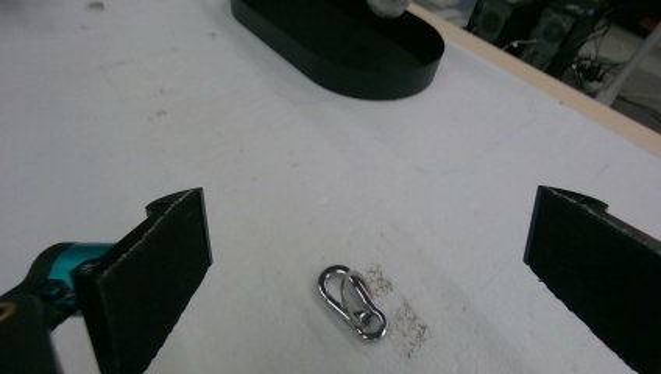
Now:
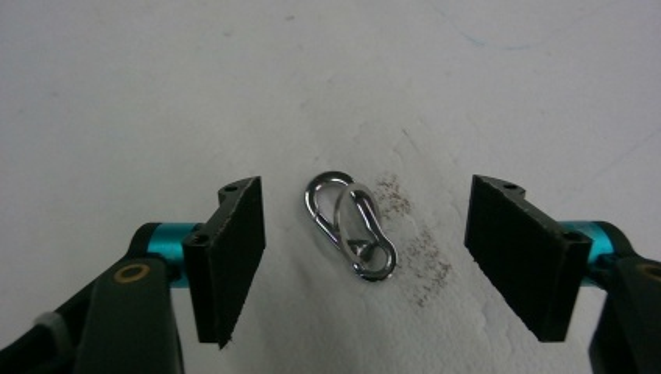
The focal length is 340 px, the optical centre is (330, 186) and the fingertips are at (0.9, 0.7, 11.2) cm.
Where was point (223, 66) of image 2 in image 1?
[253, 200]
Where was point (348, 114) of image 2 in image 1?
[341, 225]
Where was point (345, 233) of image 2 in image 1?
[349, 306]
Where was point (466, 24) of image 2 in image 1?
[414, 159]
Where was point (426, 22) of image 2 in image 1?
[387, 160]
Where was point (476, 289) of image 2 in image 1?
[448, 341]
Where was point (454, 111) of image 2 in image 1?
[413, 217]
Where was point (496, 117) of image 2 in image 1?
[443, 219]
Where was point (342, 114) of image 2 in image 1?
[337, 226]
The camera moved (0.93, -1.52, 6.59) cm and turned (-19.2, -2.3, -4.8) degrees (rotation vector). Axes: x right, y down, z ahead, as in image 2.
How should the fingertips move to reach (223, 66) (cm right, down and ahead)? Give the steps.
Match in image 1: (253, 200)
Lens distortion: small
Corrected for the turn = (253, 200) rotated by (19.2, 2.3, 4.8) degrees = (268, 77)
Shift in x = 268 - 223 = 45 px
Pixels from centre = 268 - 330 = -62 px
Depth = (focal length · move right - pixels from centre · move ahead) / shift = (340 · 0.93 - (-62) · 6.59) / 45 = (316.2 - (-408.58)) / 45 = 724.78 / 45 = 16.1 cm
Right of the camera = (x - centre x) · depth / focal length = (223 - 330) · 16.1 / 340 = -5.1 cm
Down from the camera = (y - centre y) · depth / focal length = (66 - 186) · 16.1 / 340 = -5.7 cm
Offset = (right, down, depth) - fingertips = (-5.1, -5.7, 16.1) - (0.9, 0.7, 11.2) = (-6.0, -6.4, 4.9) cm
Between the fingers? no
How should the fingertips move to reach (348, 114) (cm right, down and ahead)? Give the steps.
Match in image 1: (341, 225)
Lens distortion: small
Corrected for the turn = (341, 225) rotated by (19.2, 2.3, 4.8) degrees = (357, 111)
Shift in x = 357 - 348 = 9 px, too small to triangulate
Estimated depth ≈ 15.7 cm
Right of the camera = (x - centre x) · depth / focal length = (348 - 330) · 15.7 / 340 = 0.8 cm
Down from the camera = (y - centre y) · depth / focal length = (114 - 186) · 15.7 / 340 = -3.3 cm
Offset = (right, down, depth) - fingertips = (0.8, -3.3, 15.7) - (0.9, 0.7, 11.2) = (-0.1, -4.0, 4.5) cm
Between the fingers? no
